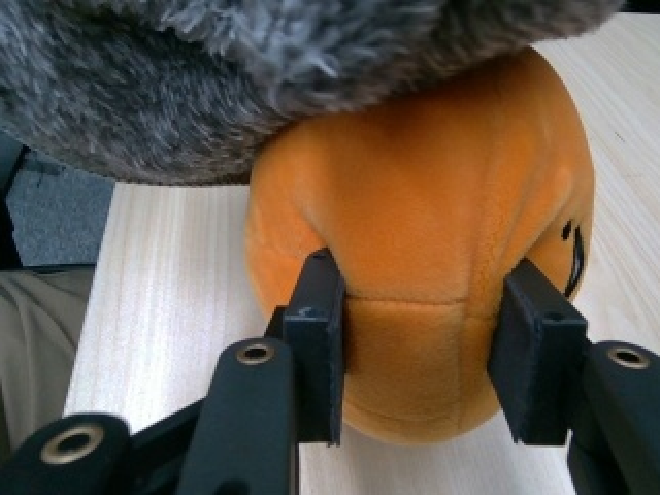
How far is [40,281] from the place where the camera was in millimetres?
327

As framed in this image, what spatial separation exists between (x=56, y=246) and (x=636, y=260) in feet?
3.758

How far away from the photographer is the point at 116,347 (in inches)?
7.69

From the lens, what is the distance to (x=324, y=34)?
0.229 feet

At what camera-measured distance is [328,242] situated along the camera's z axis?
8.9 centimetres

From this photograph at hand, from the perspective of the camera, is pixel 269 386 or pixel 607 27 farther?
pixel 607 27

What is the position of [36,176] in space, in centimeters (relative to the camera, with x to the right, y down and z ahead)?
(-74.4, -18.1, 120.4)

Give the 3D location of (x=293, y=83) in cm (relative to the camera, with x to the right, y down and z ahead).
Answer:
(-0.6, -2.8, 7.8)

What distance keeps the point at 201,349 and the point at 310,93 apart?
0.146 m

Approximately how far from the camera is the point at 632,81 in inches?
14.79

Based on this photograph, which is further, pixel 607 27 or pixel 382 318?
pixel 607 27

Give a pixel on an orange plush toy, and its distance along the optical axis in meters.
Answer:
(427, 194), 0.080 meters

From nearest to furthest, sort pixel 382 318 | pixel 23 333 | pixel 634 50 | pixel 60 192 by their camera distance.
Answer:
pixel 382 318 < pixel 23 333 < pixel 634 50 < pixel 60 192

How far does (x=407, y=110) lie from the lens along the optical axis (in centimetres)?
7.9

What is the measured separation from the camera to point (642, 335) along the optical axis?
0.683 feet

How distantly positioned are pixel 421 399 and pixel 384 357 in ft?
0.041

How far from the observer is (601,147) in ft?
1.012

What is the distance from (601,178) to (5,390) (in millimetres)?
385
